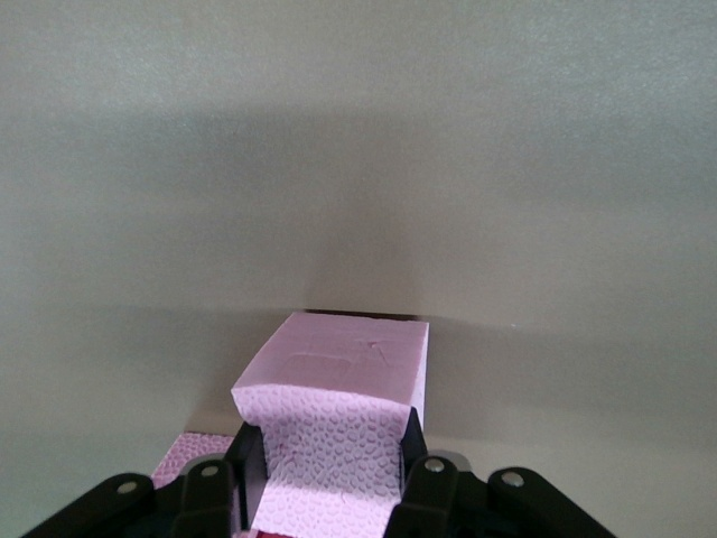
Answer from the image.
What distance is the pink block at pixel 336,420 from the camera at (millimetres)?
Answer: Around 134 mm.
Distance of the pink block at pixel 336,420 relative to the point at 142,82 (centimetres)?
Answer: Close to 14.9 cm.
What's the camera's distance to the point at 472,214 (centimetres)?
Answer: Around 17.1 cm.
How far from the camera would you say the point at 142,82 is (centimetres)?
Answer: 17.1 cm from the camera.
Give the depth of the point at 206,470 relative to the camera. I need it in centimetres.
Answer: Roughly 11.4 cm from the viewpoint.
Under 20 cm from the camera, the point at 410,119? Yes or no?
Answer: yes
